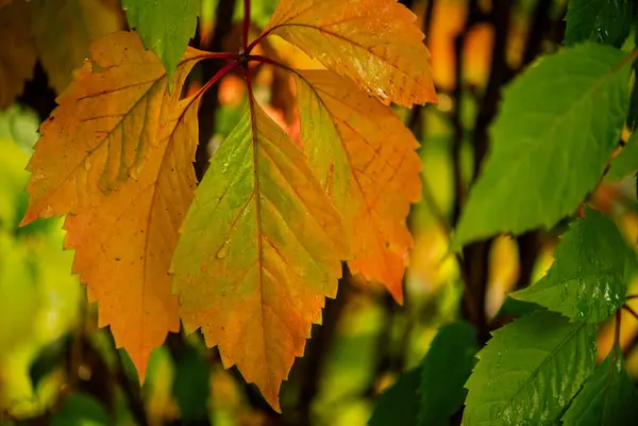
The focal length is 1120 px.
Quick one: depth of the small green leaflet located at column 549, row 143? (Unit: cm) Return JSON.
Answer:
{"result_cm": 30.1}
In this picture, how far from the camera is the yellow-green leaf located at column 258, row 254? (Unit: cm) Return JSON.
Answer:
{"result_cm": 36.4}
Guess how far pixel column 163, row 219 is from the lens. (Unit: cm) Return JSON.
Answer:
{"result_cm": 38.0}
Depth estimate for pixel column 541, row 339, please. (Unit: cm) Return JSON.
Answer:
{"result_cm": 36.4}
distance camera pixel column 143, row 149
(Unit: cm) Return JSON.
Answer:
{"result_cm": 37.1}
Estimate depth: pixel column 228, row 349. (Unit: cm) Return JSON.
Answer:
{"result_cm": 36.2}
